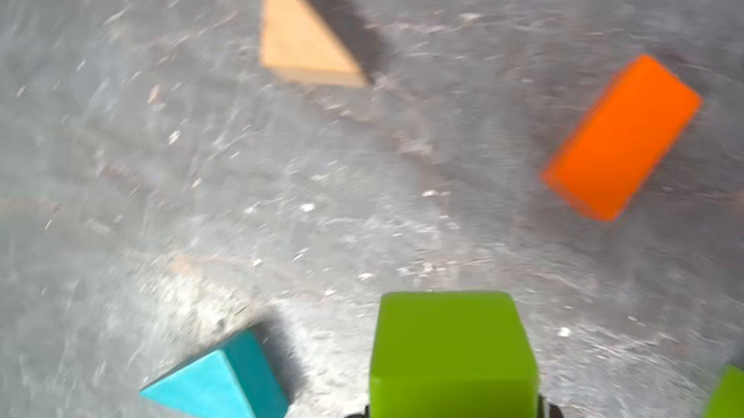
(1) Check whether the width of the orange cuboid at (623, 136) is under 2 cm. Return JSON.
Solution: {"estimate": false}
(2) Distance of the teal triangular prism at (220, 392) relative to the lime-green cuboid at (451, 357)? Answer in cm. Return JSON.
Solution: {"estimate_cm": 15.2}
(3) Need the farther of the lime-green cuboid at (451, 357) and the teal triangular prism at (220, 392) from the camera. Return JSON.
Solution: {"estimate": "teal triangular prism"}
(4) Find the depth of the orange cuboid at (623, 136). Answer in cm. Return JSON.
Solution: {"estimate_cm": 19.2}
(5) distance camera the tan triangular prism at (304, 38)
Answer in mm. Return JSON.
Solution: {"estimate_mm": 190}
